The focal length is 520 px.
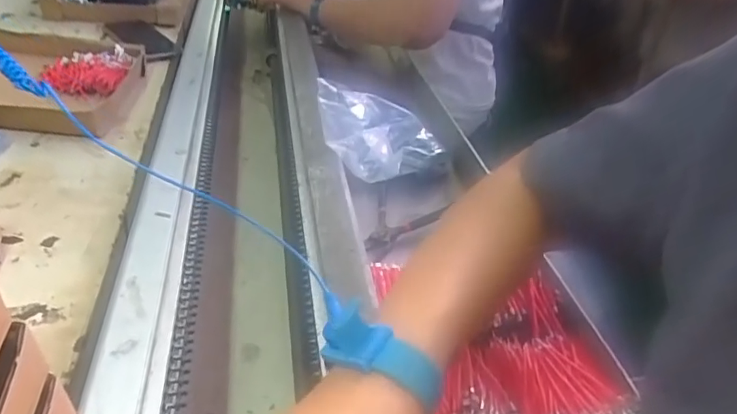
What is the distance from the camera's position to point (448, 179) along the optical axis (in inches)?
24.91

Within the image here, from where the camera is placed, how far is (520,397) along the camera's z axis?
35.2cm

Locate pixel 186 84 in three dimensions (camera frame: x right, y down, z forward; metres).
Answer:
(-0.255, -0.172, 0.726)

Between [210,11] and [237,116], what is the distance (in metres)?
0.362

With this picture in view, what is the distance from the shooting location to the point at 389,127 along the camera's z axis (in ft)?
2.202

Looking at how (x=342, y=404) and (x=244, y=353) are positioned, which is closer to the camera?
(x=342, y=404)

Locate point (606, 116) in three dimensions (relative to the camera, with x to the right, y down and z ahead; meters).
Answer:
(0.145, -0.055, 0.315)

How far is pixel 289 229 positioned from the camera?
52.4 centimetres

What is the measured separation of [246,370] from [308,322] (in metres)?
0.120

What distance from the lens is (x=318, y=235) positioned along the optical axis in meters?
0.453

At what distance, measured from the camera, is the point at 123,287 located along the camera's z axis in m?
0.398

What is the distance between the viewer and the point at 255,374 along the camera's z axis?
47.0 centimetres

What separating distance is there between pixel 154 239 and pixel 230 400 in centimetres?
15.5

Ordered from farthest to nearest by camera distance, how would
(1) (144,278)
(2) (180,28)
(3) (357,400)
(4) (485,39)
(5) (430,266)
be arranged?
(4) (485,39), (2) (180,28), (1) (144,278), (5) (430,266), (3) (357,400)

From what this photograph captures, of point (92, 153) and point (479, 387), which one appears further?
point (92, 153)

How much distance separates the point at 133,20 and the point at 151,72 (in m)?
0.214

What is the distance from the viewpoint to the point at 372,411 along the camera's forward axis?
228 millimetres

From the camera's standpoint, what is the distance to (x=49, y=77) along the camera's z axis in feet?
2.290

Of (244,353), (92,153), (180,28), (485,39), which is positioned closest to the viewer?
(244,353)

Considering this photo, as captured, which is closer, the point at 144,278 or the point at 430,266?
the point at 430,266

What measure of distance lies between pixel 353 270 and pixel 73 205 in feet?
0.977

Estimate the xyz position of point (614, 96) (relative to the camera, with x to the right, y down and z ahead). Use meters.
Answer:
(1.042, -0.468, 2.190)

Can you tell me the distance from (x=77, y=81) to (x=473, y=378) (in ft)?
2.062
